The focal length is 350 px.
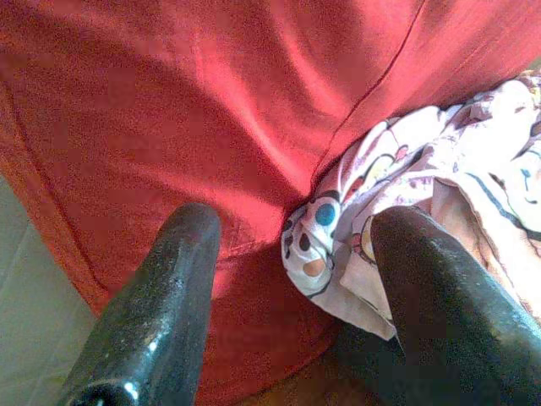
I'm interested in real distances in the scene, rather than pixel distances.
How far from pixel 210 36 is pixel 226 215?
0.565ft

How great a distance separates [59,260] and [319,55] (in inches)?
10.84

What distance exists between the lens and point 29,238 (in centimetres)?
39.0

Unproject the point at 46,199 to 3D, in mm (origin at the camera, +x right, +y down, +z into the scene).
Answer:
(-142, -3, 214)

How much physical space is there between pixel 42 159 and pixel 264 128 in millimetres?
131

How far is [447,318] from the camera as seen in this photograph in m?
0.064

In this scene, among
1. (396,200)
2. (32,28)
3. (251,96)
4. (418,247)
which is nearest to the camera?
(418,247)

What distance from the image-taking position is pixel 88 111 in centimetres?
16.2

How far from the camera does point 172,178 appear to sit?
0.223 meters

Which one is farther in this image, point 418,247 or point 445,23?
point 445,23

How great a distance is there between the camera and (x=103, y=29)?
133 mm

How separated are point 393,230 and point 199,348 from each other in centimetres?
5.7

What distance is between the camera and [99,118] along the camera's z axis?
0.167 meters

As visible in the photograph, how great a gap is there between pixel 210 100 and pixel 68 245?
0.573ft

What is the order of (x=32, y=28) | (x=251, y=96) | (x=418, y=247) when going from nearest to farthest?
1. (x=418, y=247)
2. (x=32, y=28)
3. (x=251, y=96)

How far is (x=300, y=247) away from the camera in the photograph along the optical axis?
42.9cm

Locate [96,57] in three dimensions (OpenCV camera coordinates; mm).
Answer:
(-73, -61, 141)

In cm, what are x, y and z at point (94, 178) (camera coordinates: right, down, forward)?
(-10.5, -1.5, 20.2)

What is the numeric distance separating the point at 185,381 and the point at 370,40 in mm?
226

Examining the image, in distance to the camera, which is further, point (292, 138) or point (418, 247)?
point (292, 138)

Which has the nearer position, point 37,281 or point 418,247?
point 418,247

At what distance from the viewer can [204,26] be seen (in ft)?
0.494

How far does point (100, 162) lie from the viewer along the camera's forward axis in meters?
0.191
